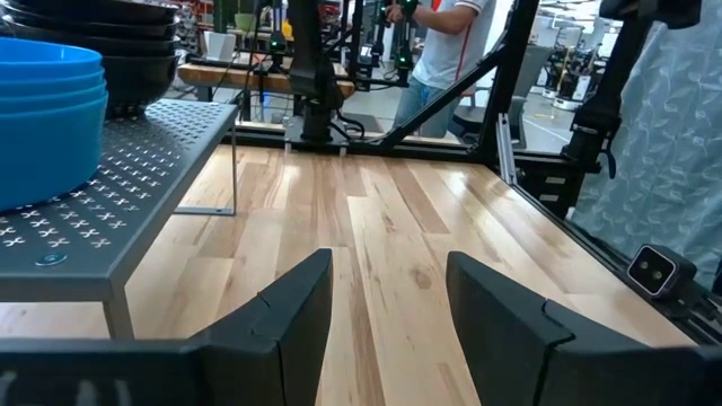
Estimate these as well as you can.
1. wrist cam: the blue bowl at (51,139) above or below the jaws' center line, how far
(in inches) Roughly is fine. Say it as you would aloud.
One inch up.
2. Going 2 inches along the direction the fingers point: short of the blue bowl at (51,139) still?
Yes.
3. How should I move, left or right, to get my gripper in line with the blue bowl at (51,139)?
Left.
